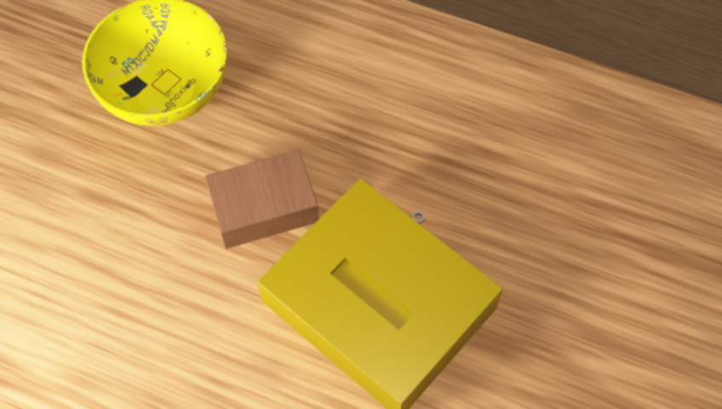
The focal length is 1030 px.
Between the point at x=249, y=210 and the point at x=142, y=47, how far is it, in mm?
203
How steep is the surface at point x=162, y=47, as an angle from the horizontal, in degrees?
40
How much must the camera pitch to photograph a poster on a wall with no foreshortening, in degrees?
63
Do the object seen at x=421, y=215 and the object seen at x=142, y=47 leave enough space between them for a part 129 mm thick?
Yes.
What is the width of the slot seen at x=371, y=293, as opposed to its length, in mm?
17
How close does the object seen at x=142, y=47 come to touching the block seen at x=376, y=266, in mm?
145
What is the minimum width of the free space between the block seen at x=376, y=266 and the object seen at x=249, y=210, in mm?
13
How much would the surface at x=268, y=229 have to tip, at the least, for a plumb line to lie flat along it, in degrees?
0
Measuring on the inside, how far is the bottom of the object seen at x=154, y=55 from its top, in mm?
49
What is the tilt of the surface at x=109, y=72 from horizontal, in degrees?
49
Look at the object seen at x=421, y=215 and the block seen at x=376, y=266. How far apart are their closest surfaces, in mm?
14
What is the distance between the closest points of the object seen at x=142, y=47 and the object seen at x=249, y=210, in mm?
56
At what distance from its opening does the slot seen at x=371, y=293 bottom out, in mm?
6
